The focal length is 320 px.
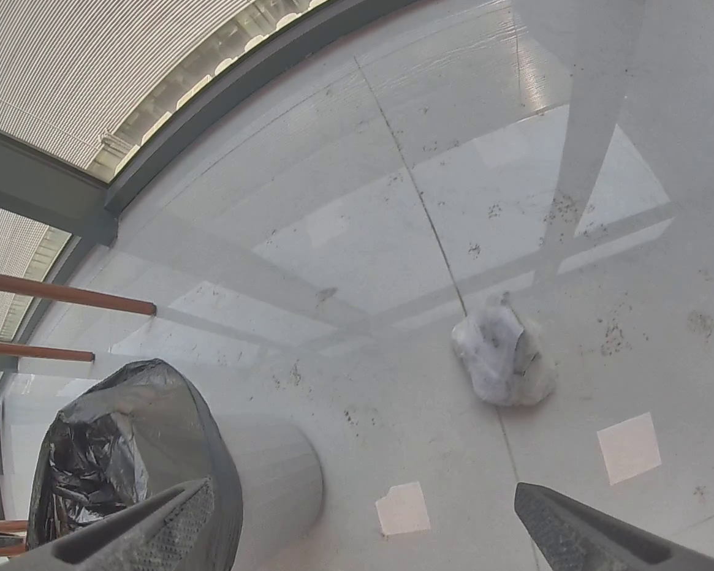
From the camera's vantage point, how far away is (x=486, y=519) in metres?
0.262

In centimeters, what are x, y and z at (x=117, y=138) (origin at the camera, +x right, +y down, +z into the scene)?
(-63.9, -41.6, 71.3)

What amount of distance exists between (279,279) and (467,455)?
1.143ft

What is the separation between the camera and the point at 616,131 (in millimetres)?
316

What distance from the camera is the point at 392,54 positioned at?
512mm

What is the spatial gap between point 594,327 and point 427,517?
275 mm

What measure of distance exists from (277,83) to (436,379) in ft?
2.209

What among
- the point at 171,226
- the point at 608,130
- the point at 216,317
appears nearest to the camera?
the point at 608,130

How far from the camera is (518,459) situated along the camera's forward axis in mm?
270

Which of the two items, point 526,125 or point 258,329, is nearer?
point 526,125

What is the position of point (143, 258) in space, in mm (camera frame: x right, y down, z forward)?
(-511, -79, 686)

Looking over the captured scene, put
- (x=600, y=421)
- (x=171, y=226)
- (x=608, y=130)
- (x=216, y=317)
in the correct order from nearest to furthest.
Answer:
(x=600, y=421), (x=608, y=130), (x=216, y=317), (x=171, y=226)

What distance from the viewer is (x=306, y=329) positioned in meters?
0.425

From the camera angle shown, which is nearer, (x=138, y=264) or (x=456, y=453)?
(x=456, y=453)

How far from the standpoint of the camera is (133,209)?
0.786m

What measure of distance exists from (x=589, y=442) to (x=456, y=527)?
16.9 centimetres

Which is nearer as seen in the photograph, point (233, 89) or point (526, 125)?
point (526, 125)

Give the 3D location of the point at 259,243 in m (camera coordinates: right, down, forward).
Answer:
(-0.158, -0.071, 0.511)

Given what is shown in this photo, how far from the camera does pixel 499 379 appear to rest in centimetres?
26.1

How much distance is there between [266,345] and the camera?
0.448 metres

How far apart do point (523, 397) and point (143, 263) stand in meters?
0.801

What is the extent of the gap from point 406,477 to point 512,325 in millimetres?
215

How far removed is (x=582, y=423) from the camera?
25.4 centimetres
